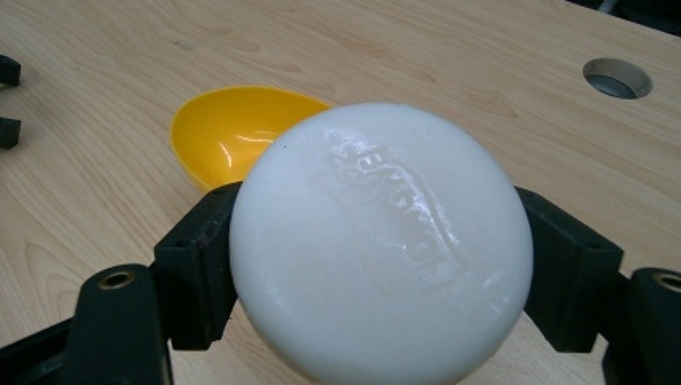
Between the white soap bar at x=379, y=247 and the spot at x=636, y=135, which is at greater depth? -> The spot at x=636, y=135.
Which one is closer to the lens, the spot at x=182, y=278 or the spot at x=362, y=45, in this image? -> The spot at x=182, y=278.
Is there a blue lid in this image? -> No.
What's the 3D distance the spot at x=260, y=66 to the spot at x=357, y=352? In inches, please. -> 11.1 inches.
